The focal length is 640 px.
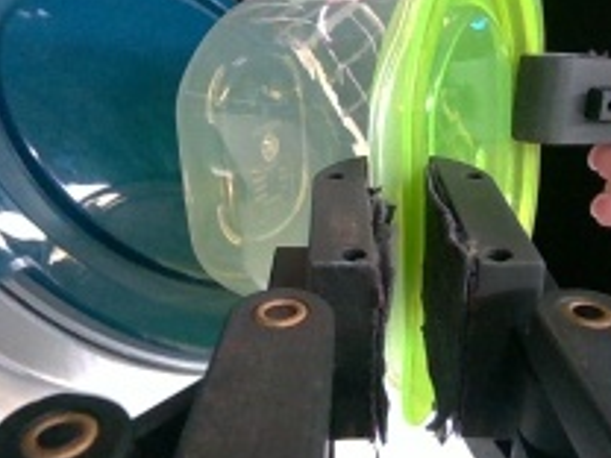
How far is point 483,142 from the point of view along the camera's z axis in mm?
171

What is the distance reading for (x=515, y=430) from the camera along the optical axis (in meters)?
0.082

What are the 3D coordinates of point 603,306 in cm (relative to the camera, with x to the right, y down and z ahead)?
(3.5, 0.9, 7.3)

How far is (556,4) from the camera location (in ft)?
3.527

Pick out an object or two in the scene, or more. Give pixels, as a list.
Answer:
- clear tub [283, 142]

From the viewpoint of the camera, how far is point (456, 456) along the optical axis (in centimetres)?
60.7

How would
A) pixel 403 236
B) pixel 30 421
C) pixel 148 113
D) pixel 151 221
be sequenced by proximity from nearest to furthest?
pixel 30 421
pixel 403 236
pixel 151 221
pixel 148 113

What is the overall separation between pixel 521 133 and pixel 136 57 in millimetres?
113

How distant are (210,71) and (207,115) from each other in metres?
0.011

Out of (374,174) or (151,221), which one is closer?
(374,174)

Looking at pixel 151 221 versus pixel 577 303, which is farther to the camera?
pixel 151 221

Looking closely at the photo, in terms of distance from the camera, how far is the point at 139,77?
0.186 m

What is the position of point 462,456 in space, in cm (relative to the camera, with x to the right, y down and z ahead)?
(15.0, 21.6, 61.1)

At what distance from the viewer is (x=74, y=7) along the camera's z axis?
18.2 cm

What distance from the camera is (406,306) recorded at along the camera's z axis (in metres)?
0.106

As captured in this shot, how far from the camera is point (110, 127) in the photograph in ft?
0.552

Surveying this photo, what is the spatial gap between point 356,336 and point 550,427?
0.025 meters

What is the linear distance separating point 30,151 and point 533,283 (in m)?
0.119
